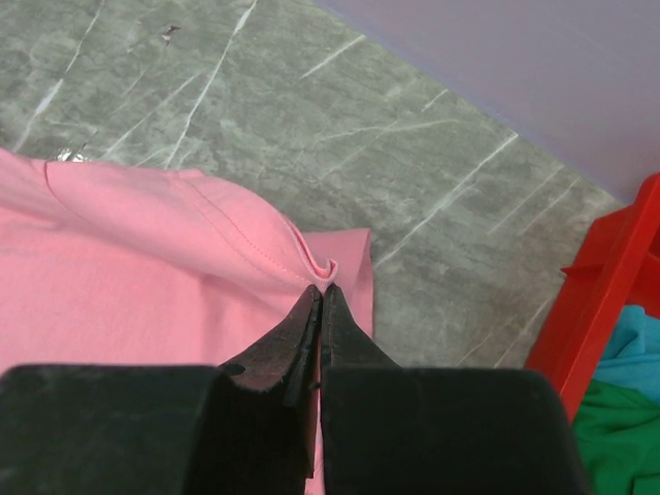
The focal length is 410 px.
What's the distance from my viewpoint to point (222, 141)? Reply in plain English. In camera coordinates, point (222, 141) has a depth of 30 centimeters.
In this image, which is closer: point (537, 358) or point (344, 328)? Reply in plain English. Of the two, point (537, 358) and point (344, 328), the one nearest the camera is point (344, 328).
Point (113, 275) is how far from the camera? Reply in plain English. The z-distance from the camera to point (113, 275) is 28 centimeters.
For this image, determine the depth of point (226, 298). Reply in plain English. In camera coordinates, point (226, 298) has a depth of 28 centimeters.
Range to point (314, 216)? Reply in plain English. The distance from the camera to point (314, 216) is 30 centimeters.
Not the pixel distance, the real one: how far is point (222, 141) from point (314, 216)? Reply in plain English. As the crow flies, point (222, 141) to point (314, 216) is 9 centimeters.
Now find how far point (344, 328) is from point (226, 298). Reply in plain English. The estimated distance from point (344, 328) to point (226, 298) is 20 centimeters.
